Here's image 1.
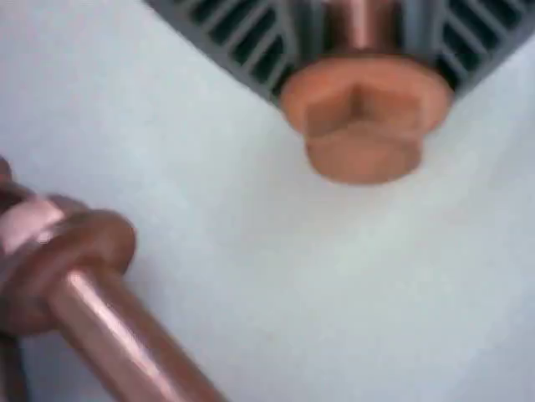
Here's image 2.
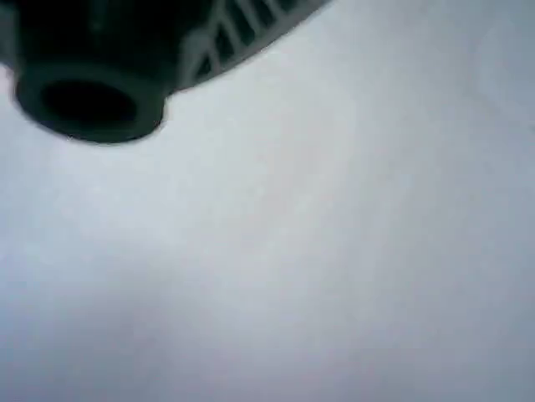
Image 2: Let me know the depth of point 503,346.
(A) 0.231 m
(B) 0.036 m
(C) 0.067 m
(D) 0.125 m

(A) 0.231 m

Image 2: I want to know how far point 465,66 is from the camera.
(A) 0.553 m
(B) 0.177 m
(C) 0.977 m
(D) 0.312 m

(B) 0.177 m

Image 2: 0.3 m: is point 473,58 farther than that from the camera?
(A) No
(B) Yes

(A) No

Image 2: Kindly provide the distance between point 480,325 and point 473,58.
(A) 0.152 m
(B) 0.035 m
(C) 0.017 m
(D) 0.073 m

(A) 0.152 m

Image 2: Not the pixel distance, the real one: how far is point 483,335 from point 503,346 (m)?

0.015 m

